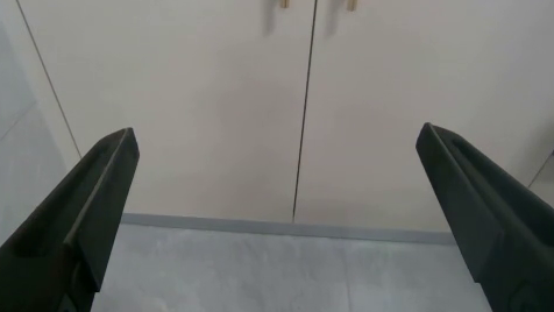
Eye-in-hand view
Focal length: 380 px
> What's the camera depth reading for the cabinet doors at (x=171, y=82)?
22.2 in
> What distance is the point at (x=228, y=112) from the camera at?
23.6 in
> Going by depth from the camera, is the point at (x=283, y=9) the nearer one relative to the point at (x=26, y=137)?
yes
> What's the camera's distance to the point at (x=80, y=18)?
19.8 in
> Under 53 in from the camera, the point at (x=185, y=193)?
yes
